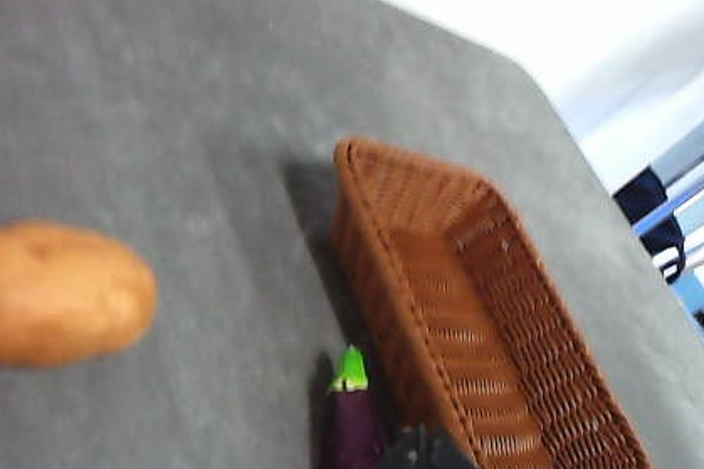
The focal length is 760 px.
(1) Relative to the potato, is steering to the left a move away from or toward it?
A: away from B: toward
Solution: B
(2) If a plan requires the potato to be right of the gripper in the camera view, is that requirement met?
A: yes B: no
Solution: B
